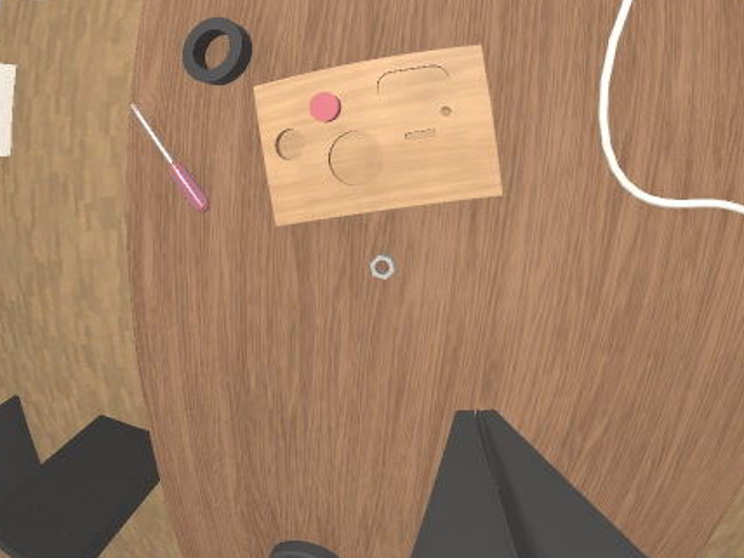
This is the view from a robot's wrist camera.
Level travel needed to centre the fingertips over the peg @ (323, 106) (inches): 5.4 inches
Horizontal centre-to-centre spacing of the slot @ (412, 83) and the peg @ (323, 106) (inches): 2.4 inches
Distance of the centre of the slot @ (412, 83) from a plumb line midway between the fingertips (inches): 4.9 inches
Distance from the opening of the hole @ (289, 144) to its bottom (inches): 0.3 inches
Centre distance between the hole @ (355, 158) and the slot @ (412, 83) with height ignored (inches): 2.5 inches
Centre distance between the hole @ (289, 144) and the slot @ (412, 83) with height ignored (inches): 3.7 inches
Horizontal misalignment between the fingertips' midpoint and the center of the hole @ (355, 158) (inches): 3.8 inches
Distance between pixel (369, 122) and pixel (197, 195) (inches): 5.7 inches
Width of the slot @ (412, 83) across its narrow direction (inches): 0.8 inches
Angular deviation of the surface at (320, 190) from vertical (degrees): 90 degrees
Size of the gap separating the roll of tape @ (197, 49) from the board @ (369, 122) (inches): 0.9 inches
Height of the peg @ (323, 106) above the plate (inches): 0.3 inches
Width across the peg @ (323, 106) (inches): 0.8 inches
